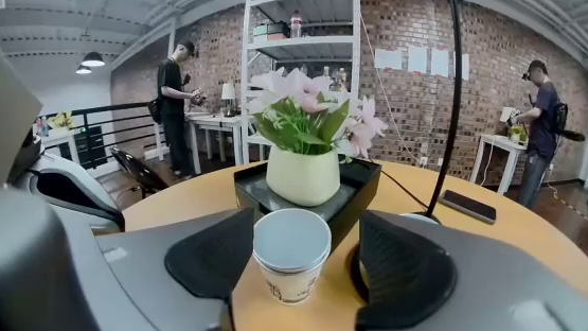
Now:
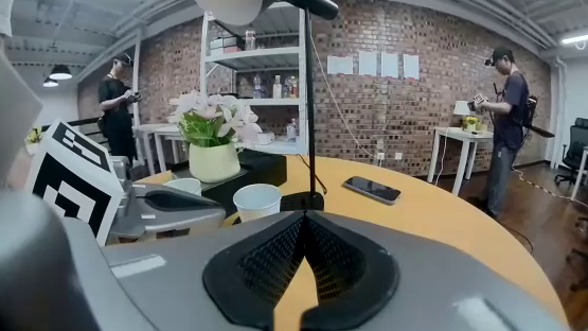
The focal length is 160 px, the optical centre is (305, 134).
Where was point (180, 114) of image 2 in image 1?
[265, 103]
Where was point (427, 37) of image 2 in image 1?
[477, 35]
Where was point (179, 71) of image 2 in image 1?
[215, 60]
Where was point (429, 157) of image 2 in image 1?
[471, 165]
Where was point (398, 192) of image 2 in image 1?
[494, 210]
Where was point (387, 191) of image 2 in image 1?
[482, 208]
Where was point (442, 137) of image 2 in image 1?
[487, 145]
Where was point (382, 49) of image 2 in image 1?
[433, 45]
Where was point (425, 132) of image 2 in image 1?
[470, 138]
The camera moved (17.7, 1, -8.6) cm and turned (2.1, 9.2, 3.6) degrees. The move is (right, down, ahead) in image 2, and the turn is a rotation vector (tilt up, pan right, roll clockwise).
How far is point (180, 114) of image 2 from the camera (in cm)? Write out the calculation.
Match in image 1: (265, 103)
Lens distortion: too large to triangulate
Estimated depth ~ 28.8 cm
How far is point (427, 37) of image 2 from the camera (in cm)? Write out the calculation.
Match in image 1: (477, 35)
Lens distortion: too large to triangulate
Estimated depth ~ 154.4 cm
